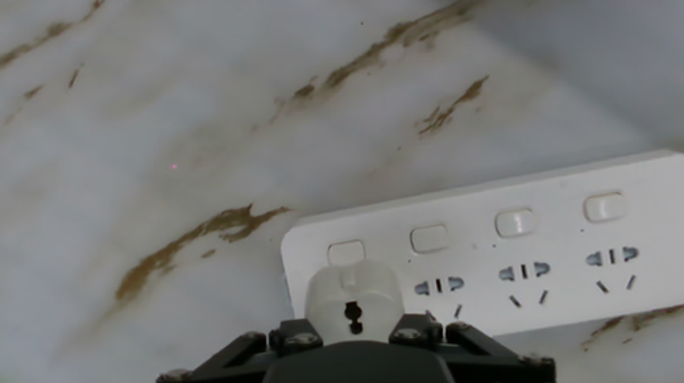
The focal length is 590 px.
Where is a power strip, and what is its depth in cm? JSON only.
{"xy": [577, 244], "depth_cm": 28.1}
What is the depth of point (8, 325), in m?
0.345
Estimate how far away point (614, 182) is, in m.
0.279
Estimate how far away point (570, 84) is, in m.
0.309
